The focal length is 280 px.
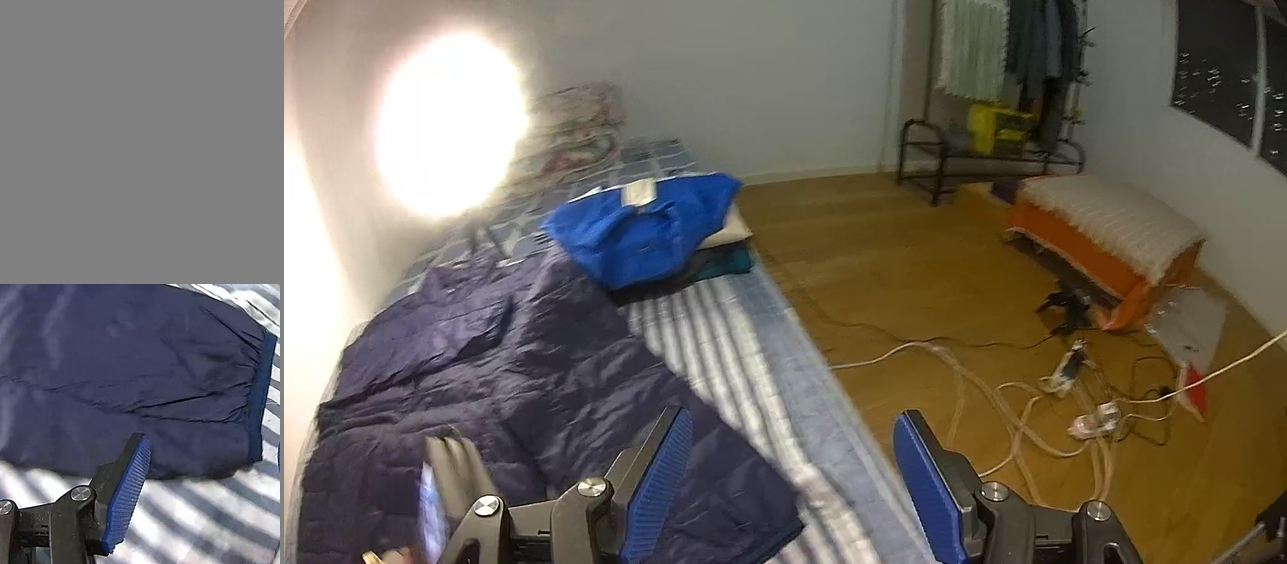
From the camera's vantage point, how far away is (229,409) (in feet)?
0.553

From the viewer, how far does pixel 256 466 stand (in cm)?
15.2

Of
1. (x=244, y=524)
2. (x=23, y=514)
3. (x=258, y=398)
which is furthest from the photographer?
(x=258, y=398)

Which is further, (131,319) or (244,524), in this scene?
(131,319)

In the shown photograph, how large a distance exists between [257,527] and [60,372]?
158 mm

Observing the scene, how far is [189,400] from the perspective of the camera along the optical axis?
0.174 m

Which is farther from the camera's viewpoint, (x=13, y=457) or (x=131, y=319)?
(x=131, y=319)

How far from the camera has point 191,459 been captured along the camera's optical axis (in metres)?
0.153

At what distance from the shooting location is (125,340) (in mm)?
194

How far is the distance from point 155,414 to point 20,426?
0.088 meters

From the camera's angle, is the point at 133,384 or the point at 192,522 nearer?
the point at 192,522

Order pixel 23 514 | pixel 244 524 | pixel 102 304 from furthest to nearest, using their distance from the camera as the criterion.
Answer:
1. pixel 102 304
2. pixel 244 524
3. pixel 23 514

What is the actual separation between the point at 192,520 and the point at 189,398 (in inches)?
3.00

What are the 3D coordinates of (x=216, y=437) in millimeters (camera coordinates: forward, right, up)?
(158, 44, -9)

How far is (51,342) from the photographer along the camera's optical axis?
19.6 centimetres

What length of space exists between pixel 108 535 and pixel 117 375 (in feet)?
0.414

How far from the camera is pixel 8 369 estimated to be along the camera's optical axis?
18.7 centimetres

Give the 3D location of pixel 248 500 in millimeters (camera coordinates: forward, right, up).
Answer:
(142, 57, -44)

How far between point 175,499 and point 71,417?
0.079m

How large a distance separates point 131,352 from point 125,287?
0.073 m

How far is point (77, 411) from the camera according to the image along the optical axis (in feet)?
0.569

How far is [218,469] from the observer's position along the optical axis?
15.2cm

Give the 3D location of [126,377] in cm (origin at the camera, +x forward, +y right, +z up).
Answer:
(18.3, -0.9, 3.0)
